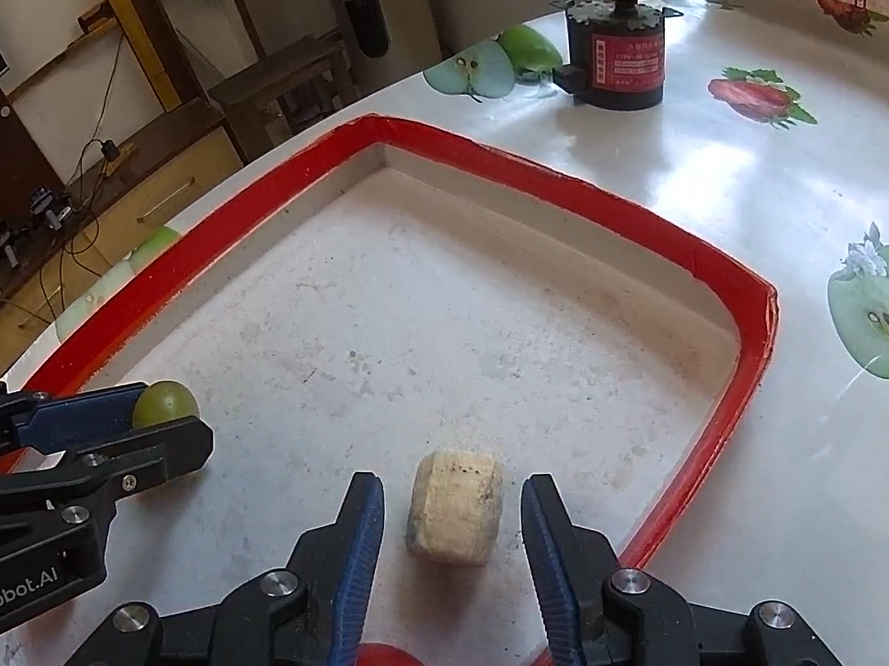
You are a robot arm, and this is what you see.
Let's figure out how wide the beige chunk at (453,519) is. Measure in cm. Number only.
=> 2.3
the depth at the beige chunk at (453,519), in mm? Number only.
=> 119
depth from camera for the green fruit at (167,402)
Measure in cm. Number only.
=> 15.4
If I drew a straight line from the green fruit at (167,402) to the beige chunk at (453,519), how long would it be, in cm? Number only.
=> 10.6
